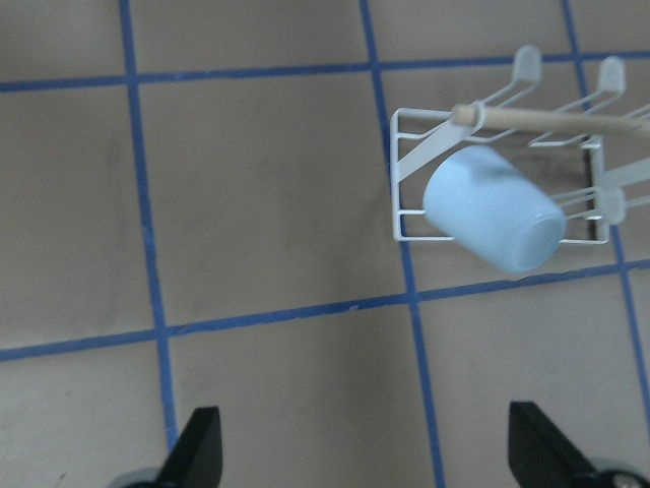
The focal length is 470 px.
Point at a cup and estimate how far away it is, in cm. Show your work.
Position in the image: (481, 202)
Endpoints: (439, 168), (550, 257)
Apparent span = sqrt((550 - 439)**2 + (257 - 168)**2) = 142 px
Physical span ~ 10.3 cm
Depth = focal length * physical span / apparent span = 470 * 10.3 / 142 = 34.1 cm
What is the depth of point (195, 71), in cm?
45.4
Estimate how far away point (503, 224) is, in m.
0.326
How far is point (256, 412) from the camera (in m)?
0.433
